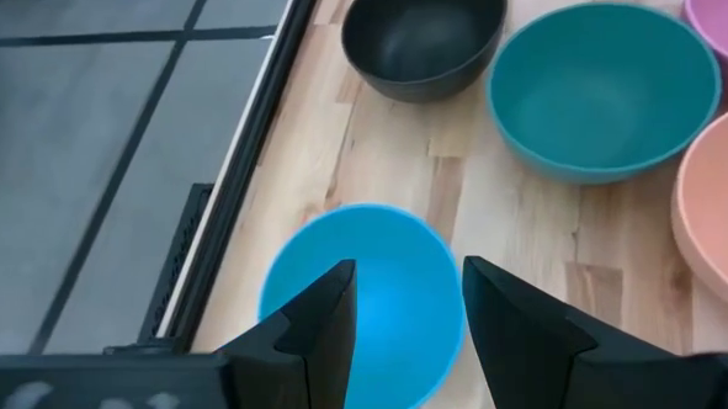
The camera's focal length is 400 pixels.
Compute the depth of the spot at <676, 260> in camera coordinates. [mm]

About 288 mm from the camera.

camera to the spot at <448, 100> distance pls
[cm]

It's roughly 40.2 cm from the lens.

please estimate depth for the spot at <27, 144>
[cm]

Roughly 209.9 cm.

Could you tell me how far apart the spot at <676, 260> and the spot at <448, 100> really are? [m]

I get 0.236 m.

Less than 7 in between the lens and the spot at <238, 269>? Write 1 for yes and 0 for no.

0

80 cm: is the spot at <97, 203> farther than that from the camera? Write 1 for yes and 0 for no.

1

